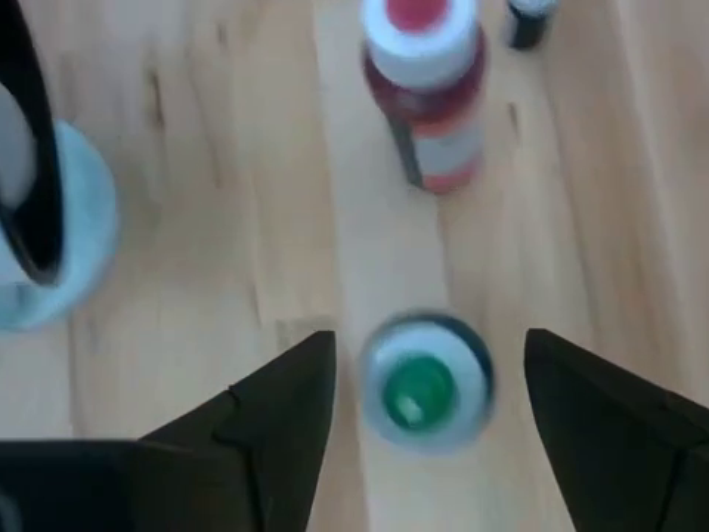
What's the distance from my viewpoint to point [58, 73]? 25.0 centimetres
Looking at this photo, what's the depth of point [498, 454]? 18.3 centimetres
Next, the distance between point [443, 59] and point [58, 73]. 22.3 centimetres
How far is point [346, 352] from where the picture was taken? 20.1 centimetres
Tell me the distance from the viewpoint to point [313, 192]. 21.3 centimetres
